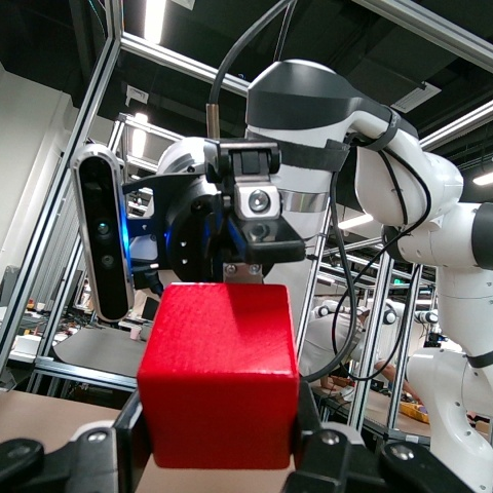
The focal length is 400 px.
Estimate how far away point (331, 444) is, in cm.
11.1
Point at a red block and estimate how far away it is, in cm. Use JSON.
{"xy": [217, 377], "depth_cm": 11.6}
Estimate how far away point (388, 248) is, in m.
0.681
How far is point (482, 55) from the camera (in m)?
1.017
